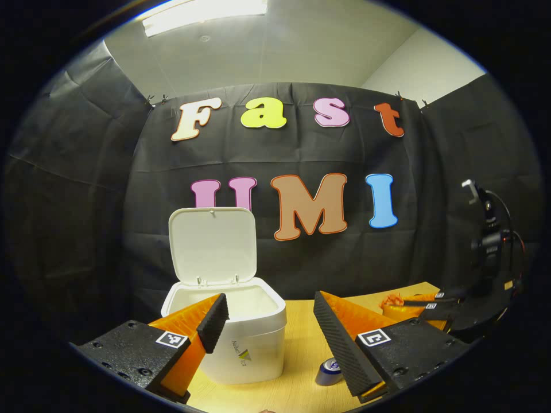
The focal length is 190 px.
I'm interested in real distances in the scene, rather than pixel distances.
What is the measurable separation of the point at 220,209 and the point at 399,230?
775 mm

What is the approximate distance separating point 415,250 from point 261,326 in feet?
2.746

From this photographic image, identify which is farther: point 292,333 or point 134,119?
point 134,119

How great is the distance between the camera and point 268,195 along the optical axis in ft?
2.471

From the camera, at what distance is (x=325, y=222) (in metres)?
0.740

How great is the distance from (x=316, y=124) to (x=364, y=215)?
1.727 feet

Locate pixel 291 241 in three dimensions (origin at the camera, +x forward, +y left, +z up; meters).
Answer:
(0.741, -0.069, -0.167)

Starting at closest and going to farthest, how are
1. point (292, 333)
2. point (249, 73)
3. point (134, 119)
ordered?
point (292, 333) < point (134, 119) < point (249, 73)

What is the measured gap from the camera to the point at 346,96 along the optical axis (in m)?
0.760

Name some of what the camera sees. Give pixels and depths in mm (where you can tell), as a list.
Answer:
- bin [243,338]: 222 mm
- pop can [328,371]
- paper [393,299]

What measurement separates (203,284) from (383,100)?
4.118 feet

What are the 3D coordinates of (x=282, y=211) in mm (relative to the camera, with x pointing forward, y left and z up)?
(739, -27, -25)

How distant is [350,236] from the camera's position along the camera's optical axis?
0.726 metres

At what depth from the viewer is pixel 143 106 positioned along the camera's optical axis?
707 millimetres

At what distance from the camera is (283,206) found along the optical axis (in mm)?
739

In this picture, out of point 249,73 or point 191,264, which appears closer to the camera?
point 191,264

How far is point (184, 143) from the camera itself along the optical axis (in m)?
0.783

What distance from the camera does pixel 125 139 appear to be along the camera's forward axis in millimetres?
640
